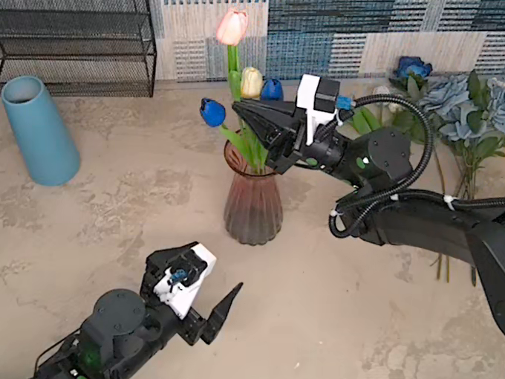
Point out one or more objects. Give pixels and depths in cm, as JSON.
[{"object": "teal cylindrical vase", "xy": [50, 157], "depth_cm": 104.9}, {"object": "black wire shelf rack", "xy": [67, 10], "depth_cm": 112.2}]
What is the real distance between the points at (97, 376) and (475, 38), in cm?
101.1
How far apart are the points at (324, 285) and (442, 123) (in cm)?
40.7
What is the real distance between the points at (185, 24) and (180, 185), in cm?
34.2
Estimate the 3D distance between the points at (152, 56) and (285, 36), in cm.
28.5
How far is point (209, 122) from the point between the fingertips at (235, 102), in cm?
7.9
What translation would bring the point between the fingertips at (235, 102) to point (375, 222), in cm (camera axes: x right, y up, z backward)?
17.8, -15.5, 3.1
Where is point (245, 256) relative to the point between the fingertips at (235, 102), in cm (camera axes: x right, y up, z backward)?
1.9, -25.2, -22.4
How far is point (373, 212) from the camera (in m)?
0.716
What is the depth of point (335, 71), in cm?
127.9
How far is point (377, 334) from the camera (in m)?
0.889
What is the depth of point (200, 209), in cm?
102.8
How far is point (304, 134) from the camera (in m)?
0.728
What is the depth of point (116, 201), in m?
1.046
